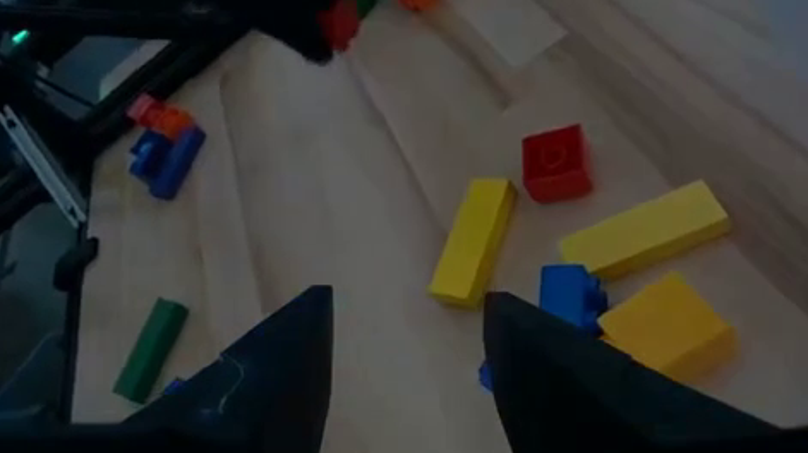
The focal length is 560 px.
To avoid the small red block seen at (553, 150), the gripper should sidestep left.
Relative to the gripper, the chunky yellow block seen at (462, 277) is on the right.
Toward the small red block seen at (553, 150), the chunky yellow block seen at (462, 277) must move in the image in this vertical direction: up.
